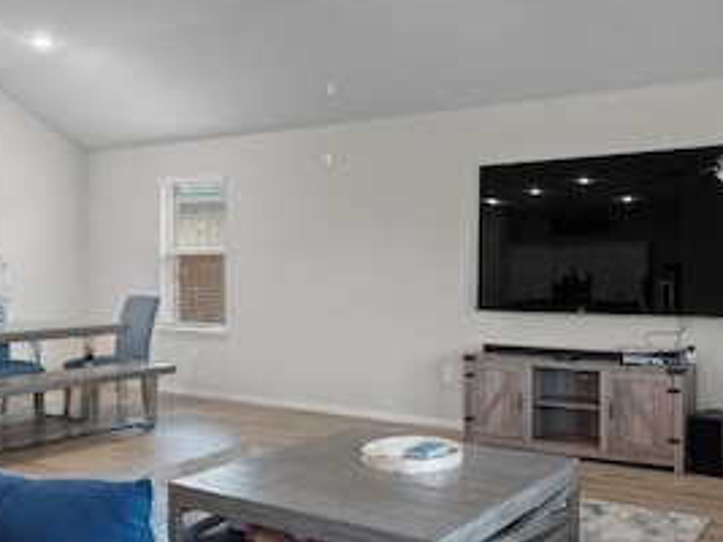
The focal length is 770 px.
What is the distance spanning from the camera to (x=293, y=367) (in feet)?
21.4

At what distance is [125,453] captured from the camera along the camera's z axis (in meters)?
4.86

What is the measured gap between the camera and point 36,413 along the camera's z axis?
5.90m

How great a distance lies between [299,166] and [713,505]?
164 inches

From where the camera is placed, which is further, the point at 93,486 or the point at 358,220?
the point at 358,220

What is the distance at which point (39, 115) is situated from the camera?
7609 millimetres

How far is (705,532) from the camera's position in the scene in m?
3.26

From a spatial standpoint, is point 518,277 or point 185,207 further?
point 185,207

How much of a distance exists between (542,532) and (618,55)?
314 cm

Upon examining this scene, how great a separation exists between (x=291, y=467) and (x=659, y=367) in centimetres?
254

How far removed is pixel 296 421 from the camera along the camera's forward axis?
19.4ft

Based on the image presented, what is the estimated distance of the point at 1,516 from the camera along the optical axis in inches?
52.0

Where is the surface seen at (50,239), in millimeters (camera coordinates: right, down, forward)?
(-3022, -299, 7787)

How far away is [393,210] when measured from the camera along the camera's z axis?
596cm

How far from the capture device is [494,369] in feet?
16.3

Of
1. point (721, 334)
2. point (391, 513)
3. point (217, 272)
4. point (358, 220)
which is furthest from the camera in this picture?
point (217, 272)

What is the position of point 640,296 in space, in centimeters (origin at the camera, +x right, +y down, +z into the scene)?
(178, 17, 476)

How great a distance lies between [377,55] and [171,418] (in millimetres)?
3128

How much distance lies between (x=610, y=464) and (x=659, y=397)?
0.50 m

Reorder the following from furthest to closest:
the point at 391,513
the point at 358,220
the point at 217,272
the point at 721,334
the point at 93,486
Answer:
1. the point at 217,272
2. the point at 358,220
3. the point at 721,334
4. the point at 391,513
5. the point at 93,486

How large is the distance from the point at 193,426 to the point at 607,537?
3.36m

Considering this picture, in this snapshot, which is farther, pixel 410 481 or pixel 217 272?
pixel 217 272

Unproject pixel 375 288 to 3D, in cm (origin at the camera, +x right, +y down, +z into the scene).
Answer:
(13, 14, 605)
